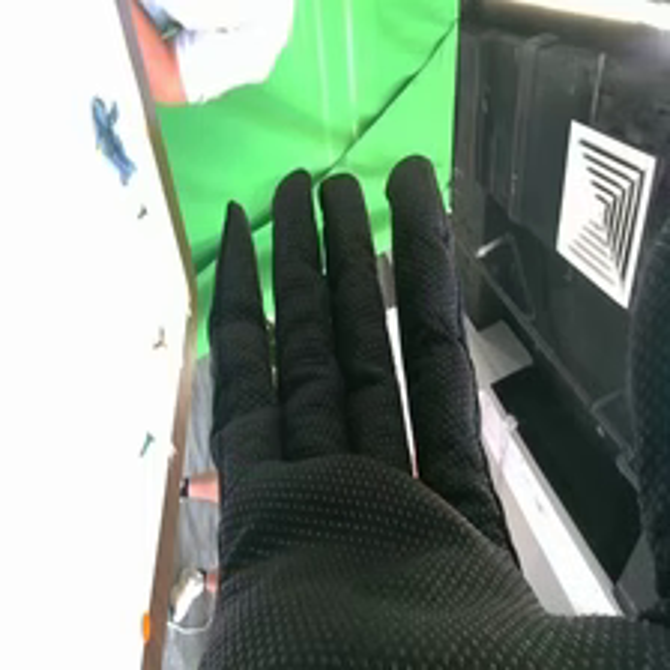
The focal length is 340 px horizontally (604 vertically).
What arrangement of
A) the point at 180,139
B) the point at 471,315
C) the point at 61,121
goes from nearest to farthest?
the point at 61,121 → the point at 180,139 → the point at 471,315

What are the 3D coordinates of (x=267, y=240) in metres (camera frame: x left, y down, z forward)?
(0.329, -0.239, 1.568)

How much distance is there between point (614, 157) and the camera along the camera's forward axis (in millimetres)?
1908

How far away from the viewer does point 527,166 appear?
2.578 m

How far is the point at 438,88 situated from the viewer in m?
1.619

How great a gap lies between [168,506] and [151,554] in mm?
42

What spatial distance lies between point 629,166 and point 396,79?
1380mm

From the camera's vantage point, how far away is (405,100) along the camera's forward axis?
1587mm

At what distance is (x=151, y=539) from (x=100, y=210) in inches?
6.35

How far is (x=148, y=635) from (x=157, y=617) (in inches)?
0.56

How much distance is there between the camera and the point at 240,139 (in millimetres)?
1415

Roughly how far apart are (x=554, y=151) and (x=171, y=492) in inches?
106.49

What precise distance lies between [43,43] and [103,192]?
0.226 ft

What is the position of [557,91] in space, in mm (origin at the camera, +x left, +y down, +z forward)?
(-1452, -899, 2217)

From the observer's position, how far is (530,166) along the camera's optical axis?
255.7cm

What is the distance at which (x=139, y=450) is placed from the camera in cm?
28.6

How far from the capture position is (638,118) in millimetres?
1763

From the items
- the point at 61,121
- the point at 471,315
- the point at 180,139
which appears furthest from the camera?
the point at 471,315

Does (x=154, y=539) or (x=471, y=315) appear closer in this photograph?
(x=154, y=539)

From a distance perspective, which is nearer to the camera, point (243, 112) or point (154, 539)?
point (154, 539)

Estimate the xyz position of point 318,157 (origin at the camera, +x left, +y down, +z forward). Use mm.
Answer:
(91, -446, 1527)

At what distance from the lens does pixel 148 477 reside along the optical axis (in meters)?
0.295
